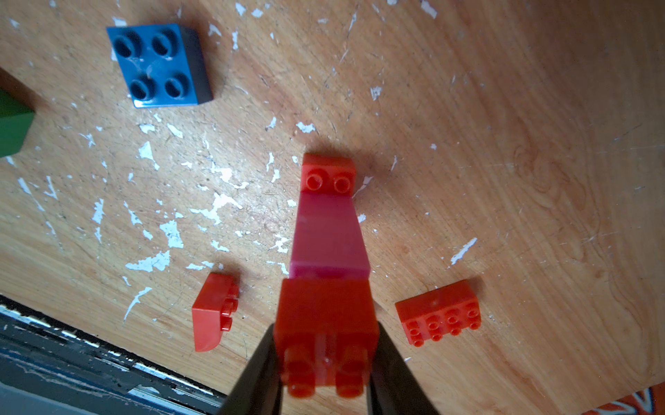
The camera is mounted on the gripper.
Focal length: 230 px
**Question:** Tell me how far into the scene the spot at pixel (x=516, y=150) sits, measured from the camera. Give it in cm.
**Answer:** 15

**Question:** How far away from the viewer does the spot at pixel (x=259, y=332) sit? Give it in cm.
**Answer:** 22

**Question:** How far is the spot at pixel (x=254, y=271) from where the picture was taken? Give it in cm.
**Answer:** 19

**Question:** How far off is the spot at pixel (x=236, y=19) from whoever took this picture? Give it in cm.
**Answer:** 12

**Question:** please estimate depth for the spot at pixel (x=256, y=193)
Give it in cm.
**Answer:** 16

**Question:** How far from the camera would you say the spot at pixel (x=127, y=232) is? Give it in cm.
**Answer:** 17

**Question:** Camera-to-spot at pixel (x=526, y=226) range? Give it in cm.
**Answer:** 18

